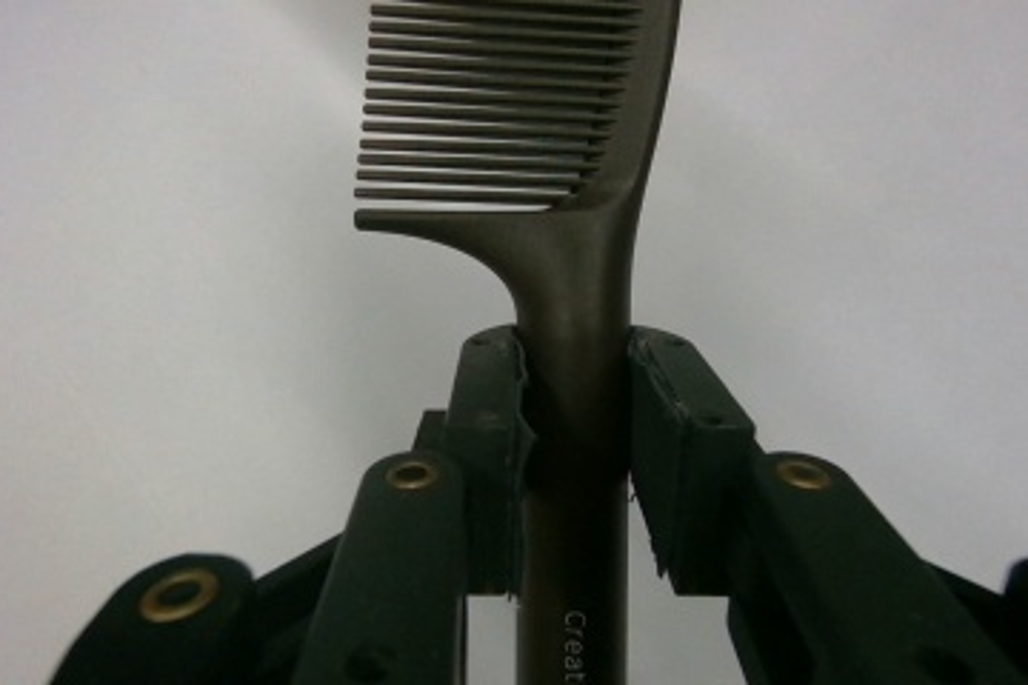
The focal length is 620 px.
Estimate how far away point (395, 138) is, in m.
0.09
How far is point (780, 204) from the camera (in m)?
0.21
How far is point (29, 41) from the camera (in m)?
0.22
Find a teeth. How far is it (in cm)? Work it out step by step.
Position in the image: (495, 72)
Edges: (366, 104), (618, 104)
Size in the image = 618 - 366 = 252 px
Physical size ~ 3.7 cm
Depth = focal length * physical size / size in the image = 620 * 3.7 / 252 = 9.1 cm
